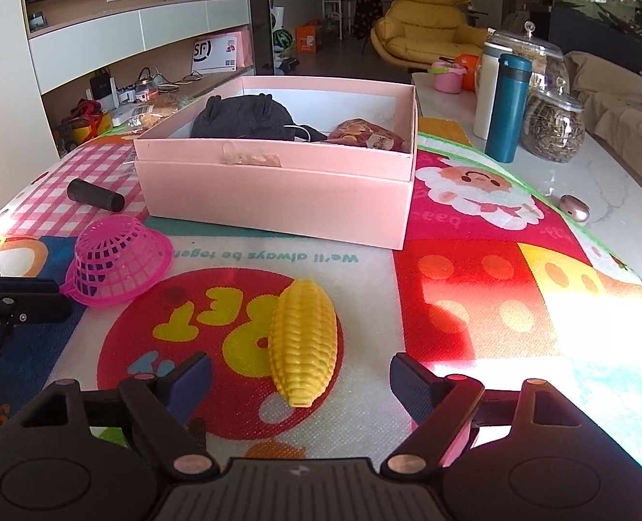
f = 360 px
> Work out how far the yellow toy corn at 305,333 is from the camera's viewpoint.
5.9 in
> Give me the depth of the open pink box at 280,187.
8.9 in
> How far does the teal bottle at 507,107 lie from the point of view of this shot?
22.6 in
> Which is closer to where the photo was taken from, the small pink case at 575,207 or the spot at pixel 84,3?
The small pink case at 575,207
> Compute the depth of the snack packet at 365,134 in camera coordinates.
13.7 in
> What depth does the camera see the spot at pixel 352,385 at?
6.3 in
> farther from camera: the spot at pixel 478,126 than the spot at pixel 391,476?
Yes
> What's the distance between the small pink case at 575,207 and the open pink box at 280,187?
20.1 in
